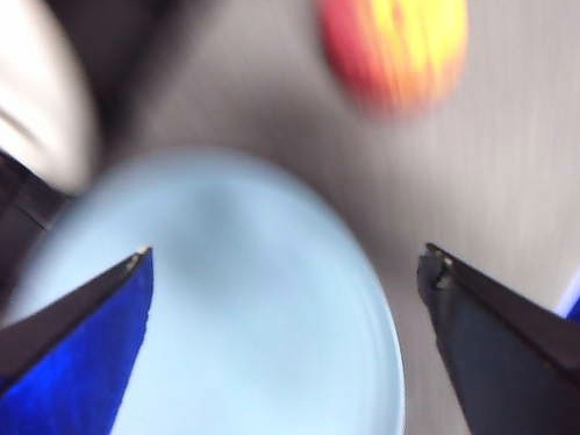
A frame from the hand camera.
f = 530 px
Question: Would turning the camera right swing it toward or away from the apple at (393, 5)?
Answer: Toward

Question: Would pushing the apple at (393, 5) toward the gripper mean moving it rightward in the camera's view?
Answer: No

